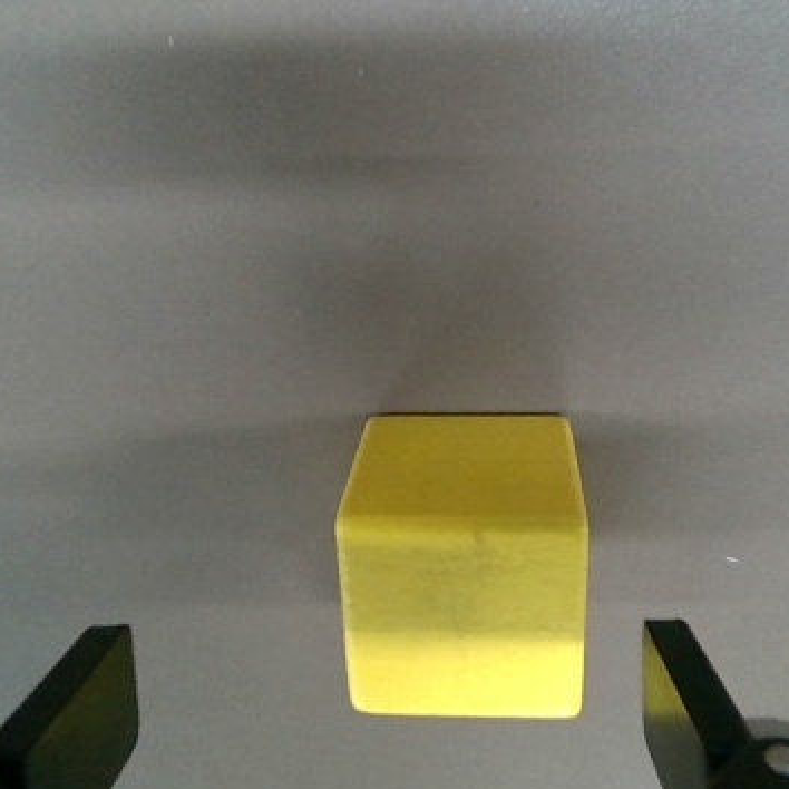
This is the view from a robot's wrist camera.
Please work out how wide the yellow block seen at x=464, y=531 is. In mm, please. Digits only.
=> 47
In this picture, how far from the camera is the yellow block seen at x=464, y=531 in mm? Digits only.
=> 162
